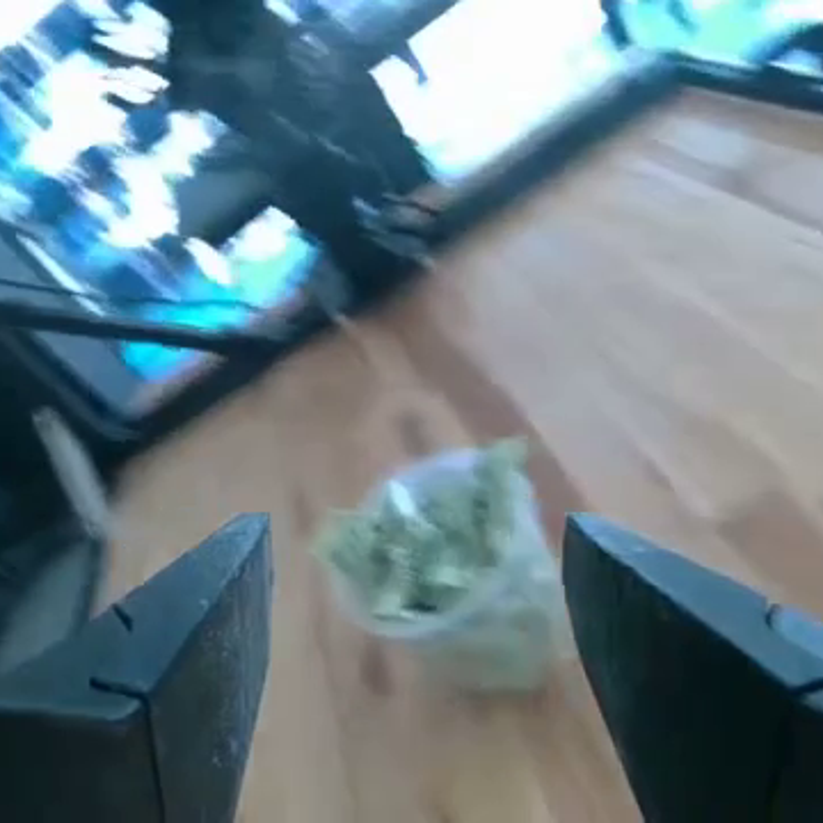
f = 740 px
the cup left-right relation to gripper: Right
fingers to the cup forward along the gripper's axis: 0.200 m
the cup up/down from approach axis (gripper frame): 0.129 m down
